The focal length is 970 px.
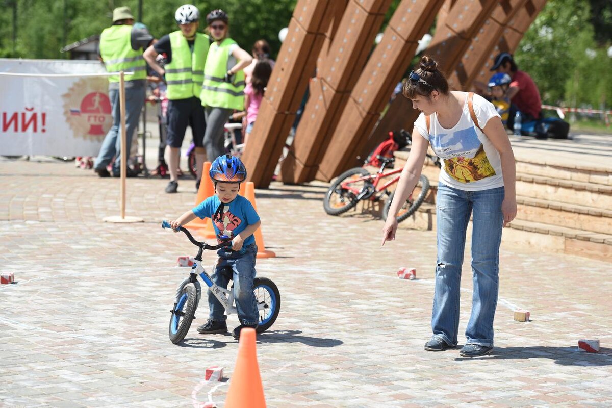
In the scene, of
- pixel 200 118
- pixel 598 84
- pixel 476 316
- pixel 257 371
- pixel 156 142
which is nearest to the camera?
pixel 257 371

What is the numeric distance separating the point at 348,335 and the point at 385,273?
2.42 meters

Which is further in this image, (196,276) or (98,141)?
(98,141)

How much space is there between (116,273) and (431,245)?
3780 mm

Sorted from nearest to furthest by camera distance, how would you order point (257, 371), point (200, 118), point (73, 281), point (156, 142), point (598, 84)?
point (257, 371) → point (73, 281) → point (200, 118) → point (156, 142) → point (598, 84)

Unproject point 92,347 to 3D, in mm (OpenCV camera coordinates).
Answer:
(-1307, 877, 5953)

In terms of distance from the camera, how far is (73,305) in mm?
7051

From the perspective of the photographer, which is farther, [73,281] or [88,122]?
[88,122]

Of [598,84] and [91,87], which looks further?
[598,84]

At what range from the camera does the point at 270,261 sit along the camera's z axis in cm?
912

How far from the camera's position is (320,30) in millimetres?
13477

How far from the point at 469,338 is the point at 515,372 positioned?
0.51m

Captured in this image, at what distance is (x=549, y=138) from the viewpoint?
18.1 metres

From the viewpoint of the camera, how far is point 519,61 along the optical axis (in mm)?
39812

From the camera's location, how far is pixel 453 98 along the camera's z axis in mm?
6031

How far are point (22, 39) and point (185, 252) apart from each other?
73903 mm

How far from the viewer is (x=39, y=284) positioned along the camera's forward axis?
771 cm

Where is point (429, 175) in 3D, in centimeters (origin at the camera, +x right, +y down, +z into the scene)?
(166, -38, 1310)

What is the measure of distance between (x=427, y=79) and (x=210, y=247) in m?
1.73

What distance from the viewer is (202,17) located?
51.1 meters

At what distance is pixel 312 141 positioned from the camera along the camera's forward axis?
14.8m

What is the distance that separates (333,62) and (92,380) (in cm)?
974

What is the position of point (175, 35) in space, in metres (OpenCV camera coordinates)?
(-1.85, -2.38, 13.75)
